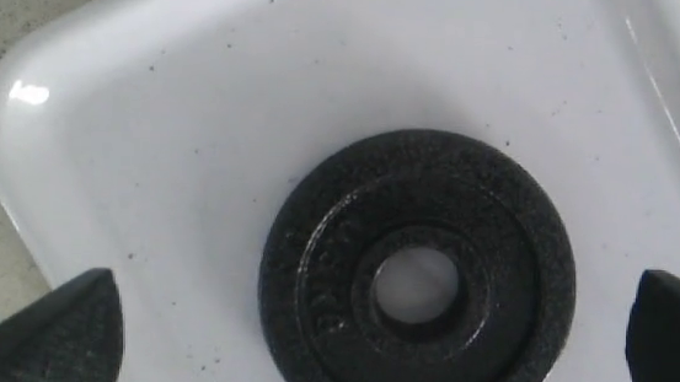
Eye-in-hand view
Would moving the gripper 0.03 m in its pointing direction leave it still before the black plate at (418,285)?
yep
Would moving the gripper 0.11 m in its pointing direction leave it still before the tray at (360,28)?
nope
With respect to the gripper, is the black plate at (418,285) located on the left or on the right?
right
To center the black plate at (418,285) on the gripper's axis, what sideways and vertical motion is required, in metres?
right: 0.012; down: 0.032
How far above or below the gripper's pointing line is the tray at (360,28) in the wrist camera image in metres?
up: 0.042
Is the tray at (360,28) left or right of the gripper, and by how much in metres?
left: 0.006
